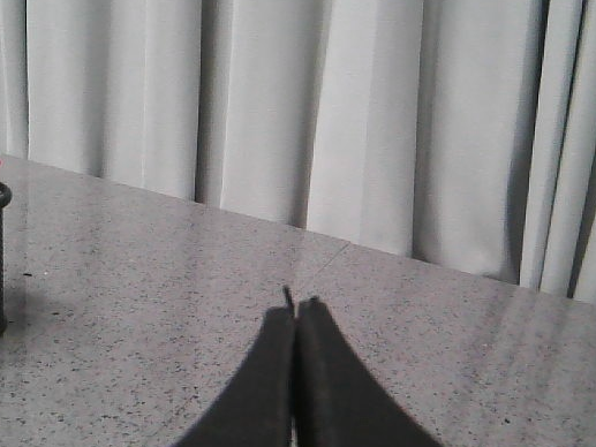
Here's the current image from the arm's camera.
Operator: I need to know which of the surface at <591, 360> and the surface at <483, 60> is farther from the camera.
Robot: the surface at <483, 60>
Operator: Relative to the camera, is the surface at <195, 169> nearer than the surface at <371, 149>? Return a boolean.
Robot: false
Operator: Is the surface at <96, 103> nearer than 31 centimeters to the camera or not? Return a boolean.
Robot: false
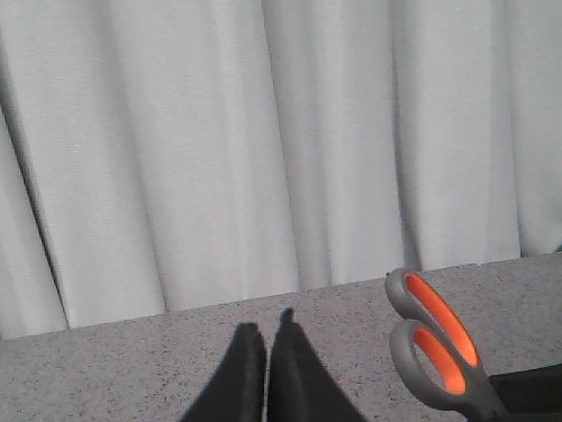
Operator: I need to know which of the surface at <162, 277> and the surface at <111, 48> is farther from the camera.
Robot: the surface at <162, 277>
Operator: Is the surface at <160, 23> nearer than 40 centimeters to the camera or not? Return a boolean.
Robot: false
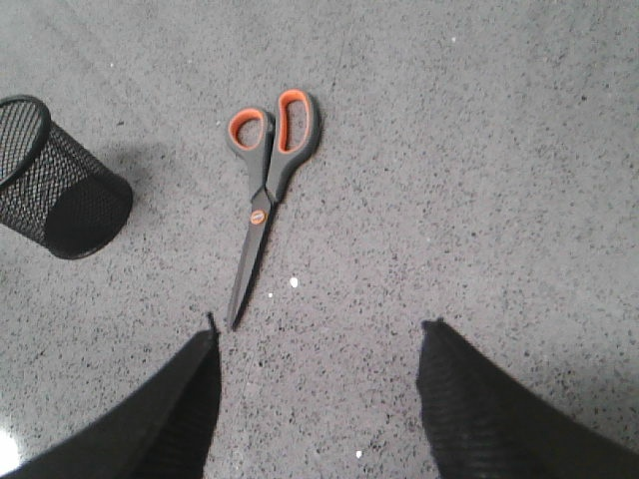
Operator: I need to know which of the surface at <315, 233> and the surface at <473, 289> is farther from the camera.
Robot: the surface at <315, 233>
Operator: Is the surface at <80, 243> nearer than 20 centimeters to the camera or not? Return a boolean.
Robot: false
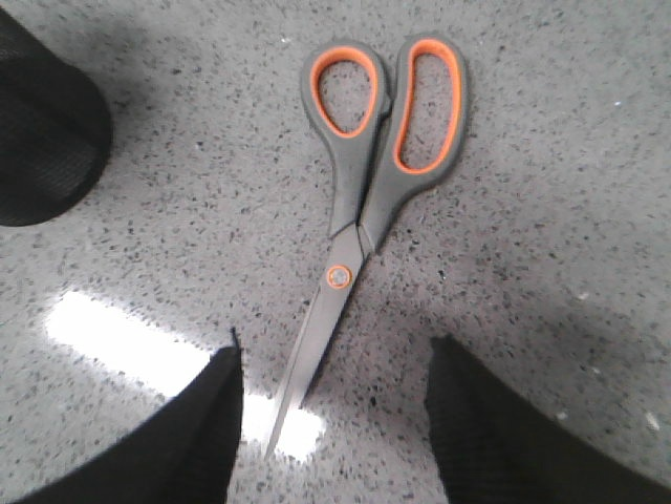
Operator: Is the surface at <81, 135> nearer than 32 centimeters to the camera or not? Return a boolean.
Robot: true
